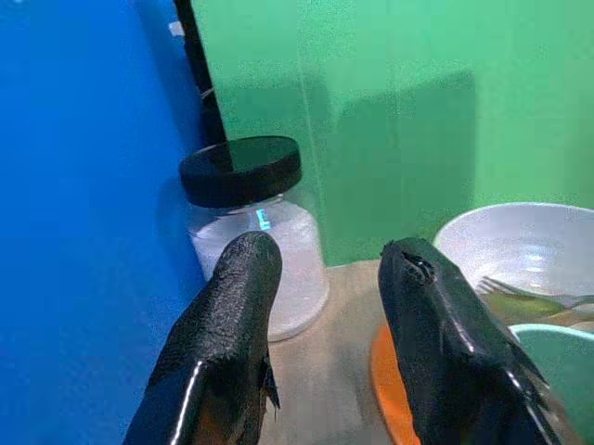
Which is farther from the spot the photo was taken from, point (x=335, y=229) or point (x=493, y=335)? Point (x=335, y=229)
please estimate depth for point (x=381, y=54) 31 cm
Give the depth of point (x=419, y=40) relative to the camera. 31 cm
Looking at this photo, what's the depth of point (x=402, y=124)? 34 cm
